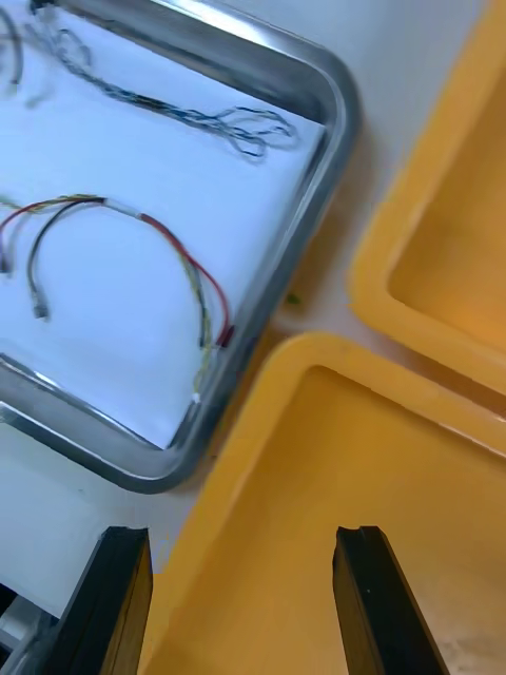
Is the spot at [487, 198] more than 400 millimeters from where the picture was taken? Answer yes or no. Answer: no
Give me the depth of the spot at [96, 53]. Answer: 244 millimeters
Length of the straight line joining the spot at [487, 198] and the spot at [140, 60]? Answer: 211 millimeters
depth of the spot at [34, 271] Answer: 267 millimeters
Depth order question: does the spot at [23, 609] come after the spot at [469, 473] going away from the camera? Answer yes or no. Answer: yes
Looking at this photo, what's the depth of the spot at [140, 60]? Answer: 241 millimeters
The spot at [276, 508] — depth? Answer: 259 millimeters
